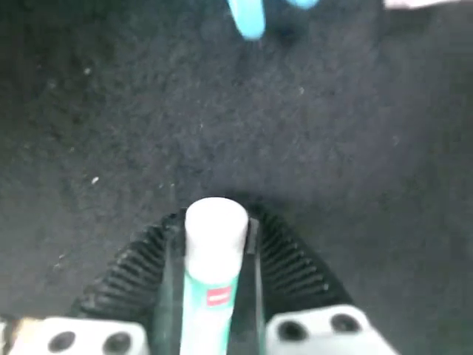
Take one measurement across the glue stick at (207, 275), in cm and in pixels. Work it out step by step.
Actual size ≈ 2.0 cm
Endpoints: (184, 275), (237, 277)
Size in the image = √((237 − 184)² + (277 − 275)²) = 53 px
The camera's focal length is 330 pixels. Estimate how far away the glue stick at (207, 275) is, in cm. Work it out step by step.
Distance from the camera = focal length × actual size / size in the image = 330 × 2.0 / 53 = 12.5 cm
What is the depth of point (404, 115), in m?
0.123
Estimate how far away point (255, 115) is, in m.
0.123
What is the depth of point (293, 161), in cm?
13.1
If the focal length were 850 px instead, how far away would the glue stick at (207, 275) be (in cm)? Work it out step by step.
Distance from the camera = focal length × actual size / size in the image = 850 × 2.0 / 53 = 32.1 cm
